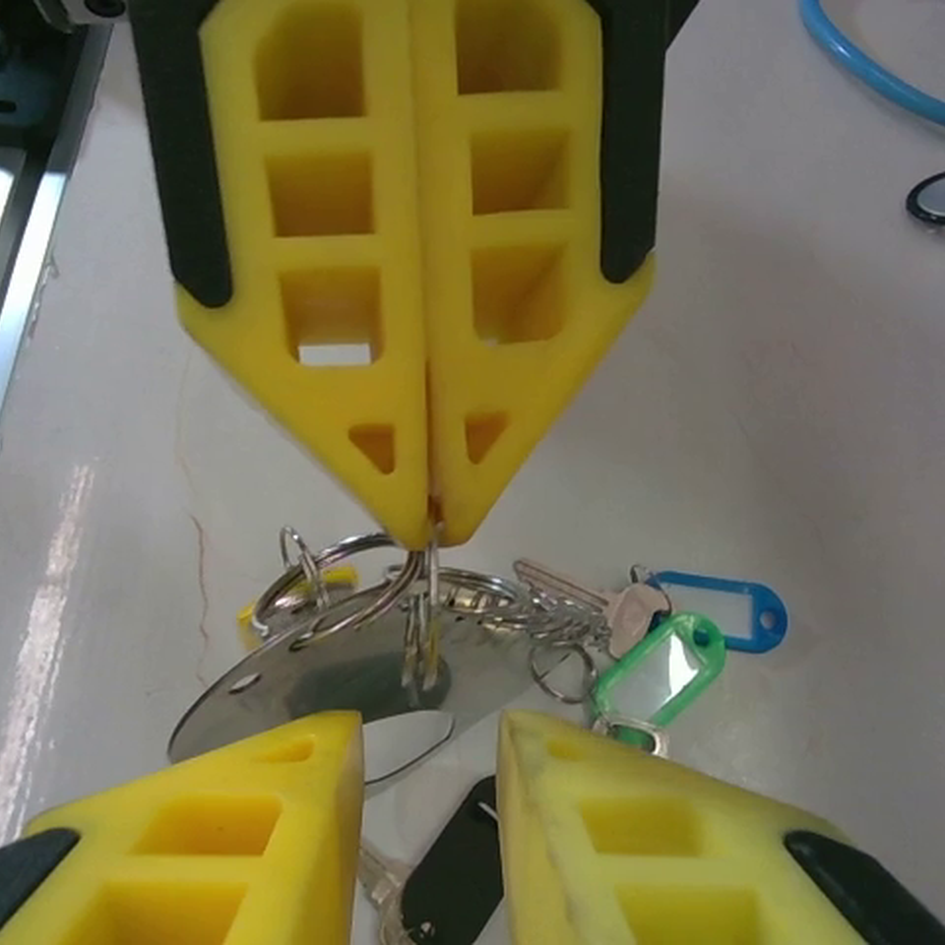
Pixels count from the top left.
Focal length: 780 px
Prompt: How far forward must the end effector still travel before its fingertips come level with the key at pixel 629,611?
Response: roughly 127 millimeters

Prompt: The key at pixel 629,611 sideways from the fingers: how far?
Response: 62 millimeters right

